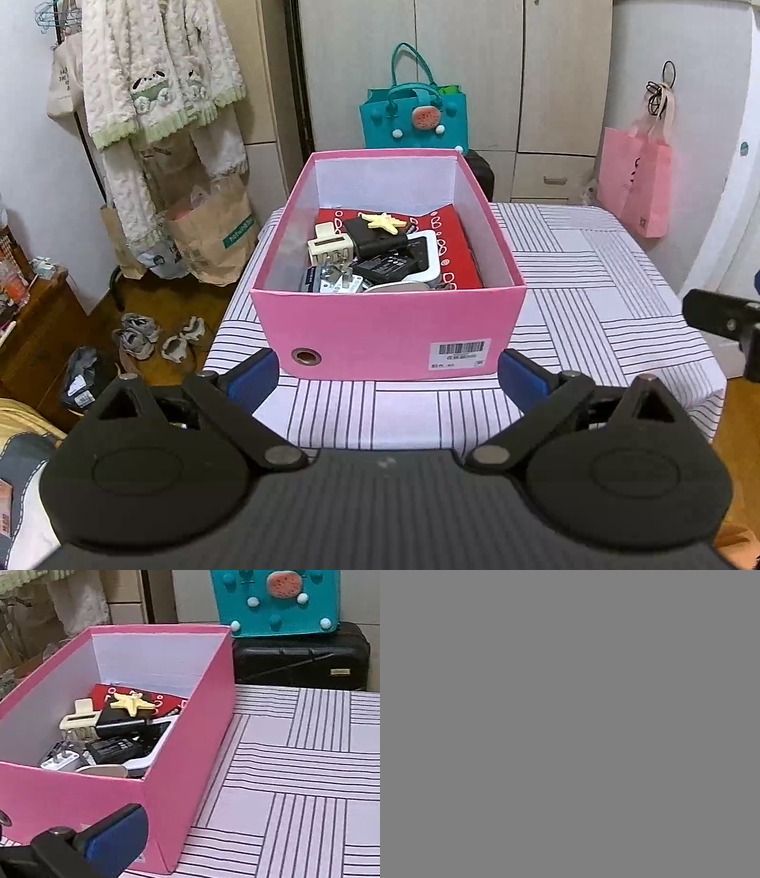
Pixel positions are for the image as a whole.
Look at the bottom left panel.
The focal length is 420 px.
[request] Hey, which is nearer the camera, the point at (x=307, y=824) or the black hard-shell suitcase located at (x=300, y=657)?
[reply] point at (x=307, y=824)
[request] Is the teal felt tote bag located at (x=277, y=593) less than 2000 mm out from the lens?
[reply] yes
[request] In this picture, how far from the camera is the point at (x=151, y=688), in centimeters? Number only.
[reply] 59.3
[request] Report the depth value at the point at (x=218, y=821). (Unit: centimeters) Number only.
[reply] 40.0
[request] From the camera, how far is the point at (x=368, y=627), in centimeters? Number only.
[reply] 114.0
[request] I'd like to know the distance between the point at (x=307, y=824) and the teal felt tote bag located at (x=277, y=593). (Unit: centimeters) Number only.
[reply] 71.9
